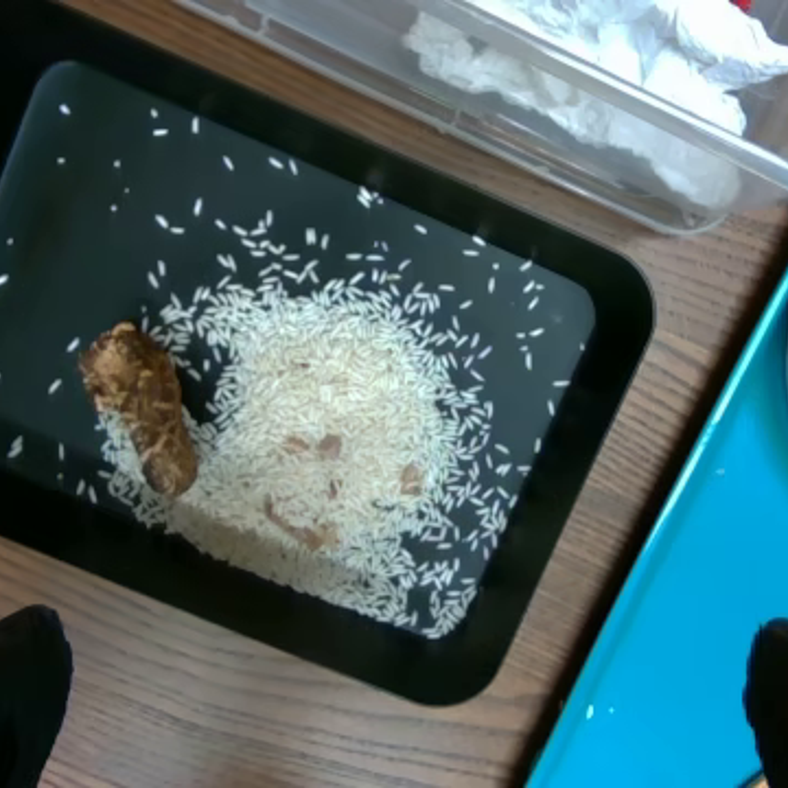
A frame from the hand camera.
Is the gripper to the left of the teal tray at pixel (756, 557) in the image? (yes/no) yes
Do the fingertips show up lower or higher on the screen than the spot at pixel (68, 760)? higher
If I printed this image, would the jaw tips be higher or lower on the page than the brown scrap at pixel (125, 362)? lower
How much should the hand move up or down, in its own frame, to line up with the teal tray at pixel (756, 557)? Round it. 13cm down
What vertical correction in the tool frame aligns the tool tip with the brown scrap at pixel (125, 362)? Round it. 4cm down
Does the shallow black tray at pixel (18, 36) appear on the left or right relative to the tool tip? left
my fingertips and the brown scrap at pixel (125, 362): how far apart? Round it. around 21cm
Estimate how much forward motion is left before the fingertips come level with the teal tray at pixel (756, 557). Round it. around 18cm
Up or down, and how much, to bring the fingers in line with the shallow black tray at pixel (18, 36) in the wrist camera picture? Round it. 8cm up
